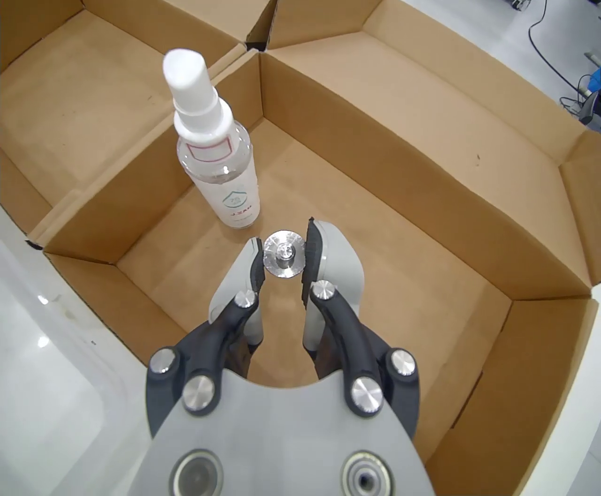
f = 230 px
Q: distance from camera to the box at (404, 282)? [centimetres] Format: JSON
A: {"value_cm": 20}
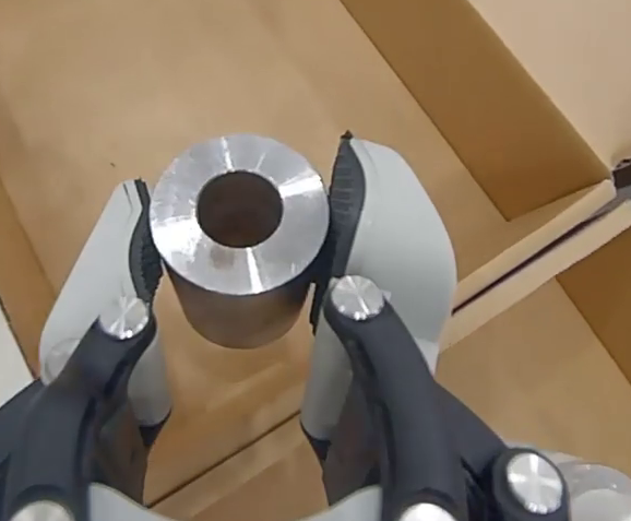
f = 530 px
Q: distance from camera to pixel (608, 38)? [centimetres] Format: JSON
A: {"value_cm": 26}
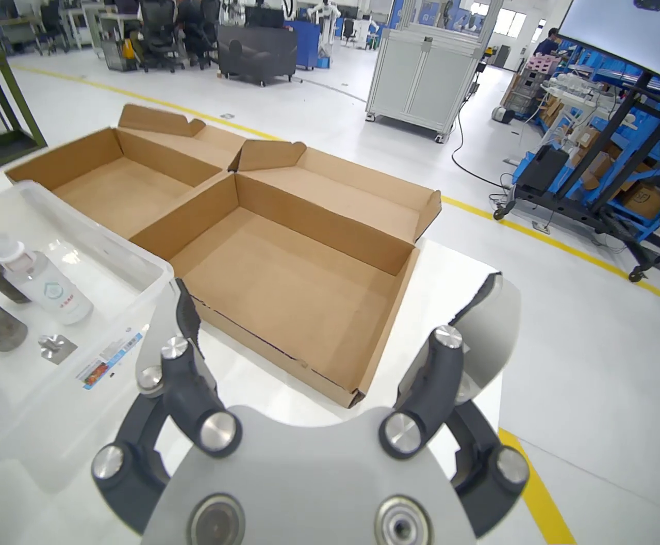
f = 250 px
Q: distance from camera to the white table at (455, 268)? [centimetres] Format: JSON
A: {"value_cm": 41}
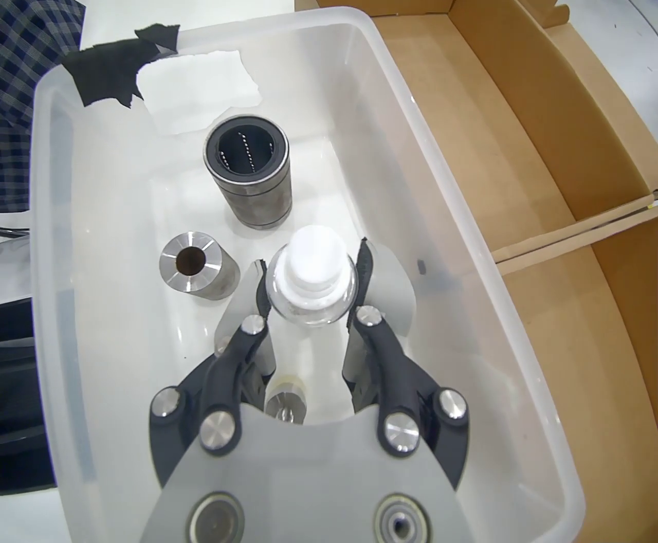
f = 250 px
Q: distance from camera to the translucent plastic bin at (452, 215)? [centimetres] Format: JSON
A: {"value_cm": 11}
